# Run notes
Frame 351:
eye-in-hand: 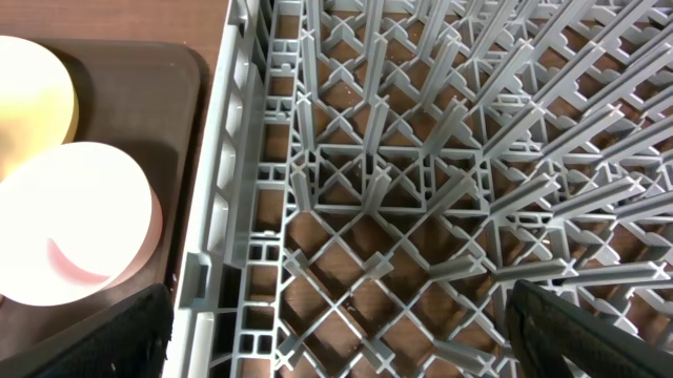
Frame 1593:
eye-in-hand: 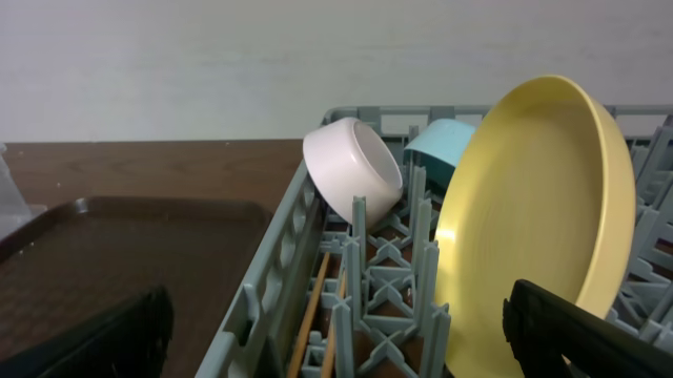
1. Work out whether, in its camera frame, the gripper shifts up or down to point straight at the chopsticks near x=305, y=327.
down
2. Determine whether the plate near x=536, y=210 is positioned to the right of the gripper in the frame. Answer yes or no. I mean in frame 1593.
yes
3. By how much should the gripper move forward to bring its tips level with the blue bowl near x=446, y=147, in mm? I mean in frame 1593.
around 230 mm
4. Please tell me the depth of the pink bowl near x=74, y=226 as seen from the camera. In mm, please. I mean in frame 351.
around 281 mm
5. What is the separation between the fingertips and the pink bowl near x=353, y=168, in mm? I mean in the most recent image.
around 218 mm
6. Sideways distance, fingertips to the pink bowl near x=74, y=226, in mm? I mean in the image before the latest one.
217 mm to the left
